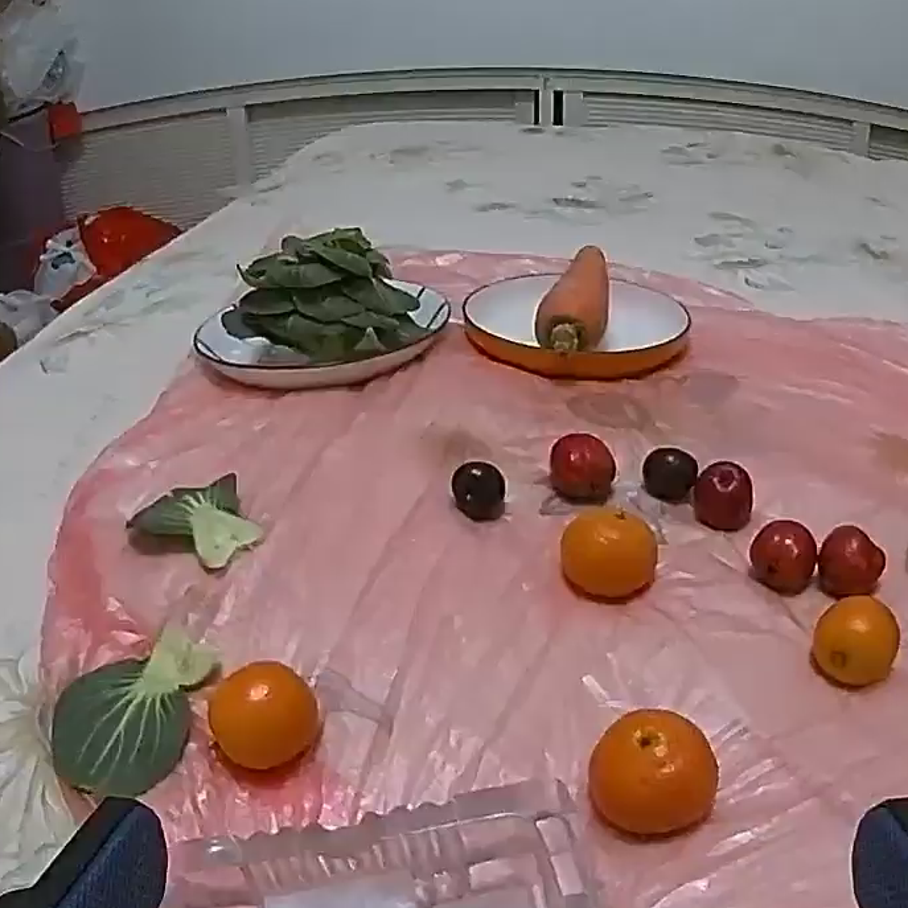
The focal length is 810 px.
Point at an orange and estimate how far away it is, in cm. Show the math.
Pixel: (649, 772)
Endpoints: (588, 773), (718, 773)
Size in the image = 718 − 588 = 130 px
Real size ≈ 4.4 cm
Depth = focal length × real size ÷ size in the image = 810 × 4.4 ÷ 130 = 27.4 cm
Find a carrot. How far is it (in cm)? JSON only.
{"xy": [576, 307], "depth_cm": 53.0}
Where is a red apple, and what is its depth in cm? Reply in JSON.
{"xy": [855, 563], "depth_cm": 35.4}
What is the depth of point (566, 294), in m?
0.541
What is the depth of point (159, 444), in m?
0.450
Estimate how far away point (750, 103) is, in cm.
173.9
